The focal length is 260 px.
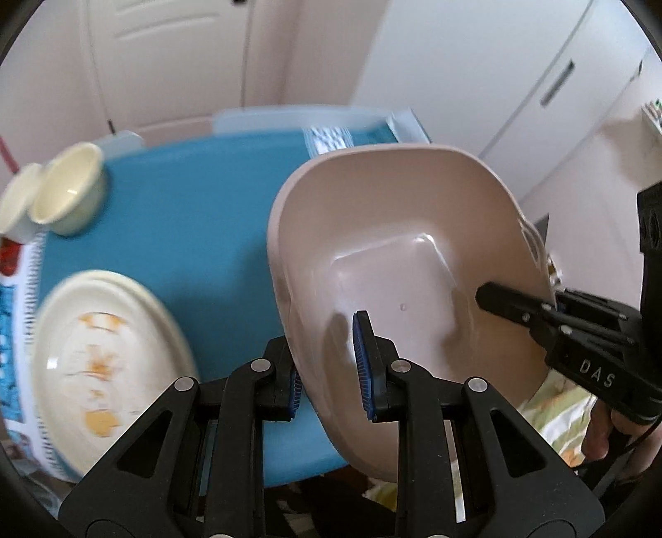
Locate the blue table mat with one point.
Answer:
(186,232)

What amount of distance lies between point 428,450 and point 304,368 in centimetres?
5.2

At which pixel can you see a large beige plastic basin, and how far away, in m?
(397, 248), 0.179 m

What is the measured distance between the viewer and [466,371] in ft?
0.509

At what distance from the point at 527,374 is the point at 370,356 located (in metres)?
0.132

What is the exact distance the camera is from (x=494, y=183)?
132 millimetres

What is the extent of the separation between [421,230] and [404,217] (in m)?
0.021

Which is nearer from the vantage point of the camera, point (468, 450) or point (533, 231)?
point (468, 450)

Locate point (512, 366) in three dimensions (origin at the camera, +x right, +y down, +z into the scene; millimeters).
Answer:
(127, 72, 133)

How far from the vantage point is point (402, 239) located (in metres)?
0.180

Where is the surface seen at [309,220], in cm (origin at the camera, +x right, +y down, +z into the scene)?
(-1.0, -2.3, 13.2)

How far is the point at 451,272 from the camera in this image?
0.581ft

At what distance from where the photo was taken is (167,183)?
0.987ft

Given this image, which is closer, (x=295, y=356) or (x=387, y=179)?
(x=295, y=356)

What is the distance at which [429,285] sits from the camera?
7.01 inches

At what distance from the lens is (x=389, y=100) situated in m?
0.402

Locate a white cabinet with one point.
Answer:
(517, 83)

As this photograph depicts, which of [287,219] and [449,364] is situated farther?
[449,364]

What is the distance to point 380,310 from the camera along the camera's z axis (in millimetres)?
169

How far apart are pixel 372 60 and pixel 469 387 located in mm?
455
